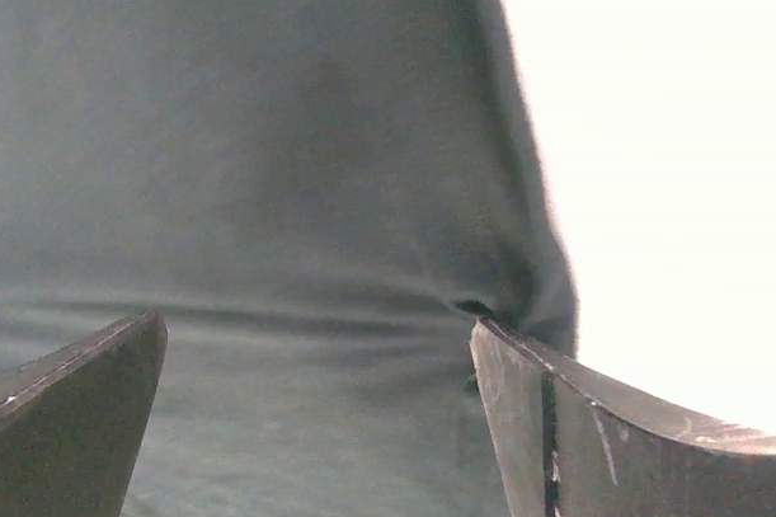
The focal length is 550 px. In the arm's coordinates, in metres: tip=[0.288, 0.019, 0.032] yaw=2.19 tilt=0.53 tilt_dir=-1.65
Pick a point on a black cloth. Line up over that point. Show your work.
Black cloth: pixel (211, 139)
Where the gripper would land: (344, 295)
Gap right in the picture ~ -0.042 m
Gap up in the picture ~ 0.043 m
Picture right, in the arm's axes = (cos(yaw), sin(yaw)) = (cos(2.19), sin(2.19)) = (-0.580, 0.814)
Picture up, in the arm's axes = (-sin(yaw), cos(yaw)) = (-0.814, -0.580)
Move = gap right * picture right + gap up * picture up = -0.042 * (-0.580, 0.814) + 0.043 * (-0.814, -0.580) = (-0.011, -0.059) m
Goal = tip + move = (0.288, 0.019) + (-0.011, -0.059) = (0.277, -0.040) m
Length of the move = sqrt((-0.011)**2 + (-0.059)**2) = 0.060 m
Lined up to begin with (within 0.02 m)? 0.060 >= 0.02, so no
